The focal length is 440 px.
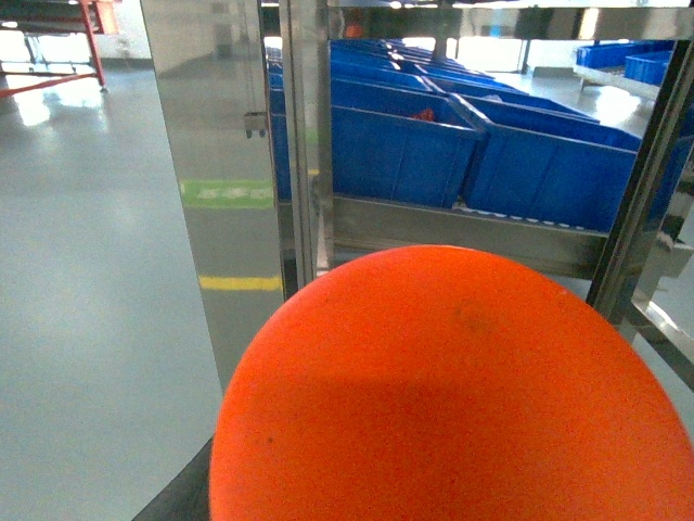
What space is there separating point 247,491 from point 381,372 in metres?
0.03

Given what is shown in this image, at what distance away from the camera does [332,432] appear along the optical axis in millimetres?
62

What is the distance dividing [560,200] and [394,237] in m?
0.36

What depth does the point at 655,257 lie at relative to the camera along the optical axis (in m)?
0.76

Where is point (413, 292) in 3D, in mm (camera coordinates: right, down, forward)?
(10, 4, 74)

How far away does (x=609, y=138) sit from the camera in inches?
45.05

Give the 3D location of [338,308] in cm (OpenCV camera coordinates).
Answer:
(-0.3, 0.6, 7.4)

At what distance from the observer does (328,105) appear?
661 mm

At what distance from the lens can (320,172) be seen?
0.69m

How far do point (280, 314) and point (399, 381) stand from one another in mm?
26

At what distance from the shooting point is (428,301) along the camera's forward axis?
72 millimetres

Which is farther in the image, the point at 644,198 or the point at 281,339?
the point at 644,198

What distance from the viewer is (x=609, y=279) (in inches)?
33.47

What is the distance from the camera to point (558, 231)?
0.86 meters

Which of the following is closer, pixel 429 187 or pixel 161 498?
pixel 161 498

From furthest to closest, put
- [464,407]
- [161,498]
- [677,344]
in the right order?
1. [677,344]
2. [161,498]
3. [464,407]

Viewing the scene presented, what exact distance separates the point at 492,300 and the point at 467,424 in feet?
0.07

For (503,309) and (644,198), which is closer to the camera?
(503,309)

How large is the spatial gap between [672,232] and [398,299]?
0.85 metres

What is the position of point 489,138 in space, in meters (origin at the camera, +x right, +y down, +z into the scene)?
(0.253, -0.248, 0.817)

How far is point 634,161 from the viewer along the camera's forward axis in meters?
0.77

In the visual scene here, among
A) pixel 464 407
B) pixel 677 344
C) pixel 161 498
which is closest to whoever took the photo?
pixel 464 407

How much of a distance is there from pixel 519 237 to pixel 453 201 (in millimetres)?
148
